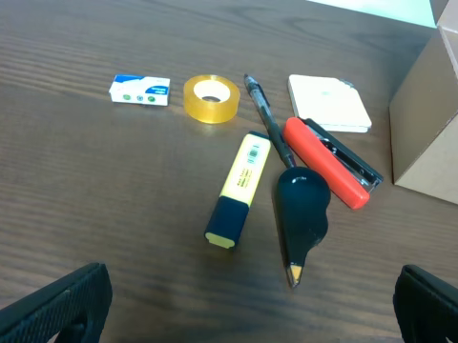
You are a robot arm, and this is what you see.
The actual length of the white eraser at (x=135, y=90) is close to 5 centimeters.
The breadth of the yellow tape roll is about 5 centimeters.
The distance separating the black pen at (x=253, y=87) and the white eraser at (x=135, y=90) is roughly 12 centimeters.
